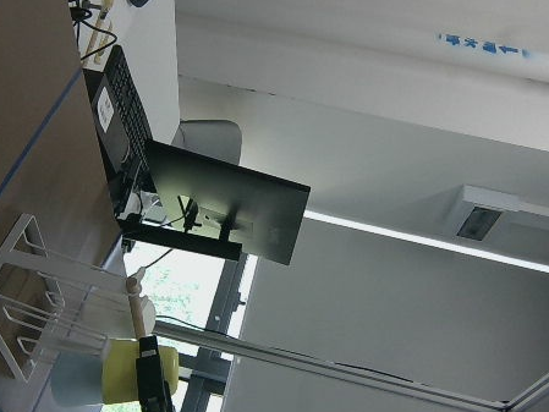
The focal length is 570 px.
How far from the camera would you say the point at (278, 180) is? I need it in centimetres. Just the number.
101.6
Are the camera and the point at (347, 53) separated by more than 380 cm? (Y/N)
N.
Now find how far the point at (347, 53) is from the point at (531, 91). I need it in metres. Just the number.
0.792
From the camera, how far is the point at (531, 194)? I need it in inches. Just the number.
100.8
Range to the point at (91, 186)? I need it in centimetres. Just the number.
89.5
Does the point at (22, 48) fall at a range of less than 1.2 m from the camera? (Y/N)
Y.
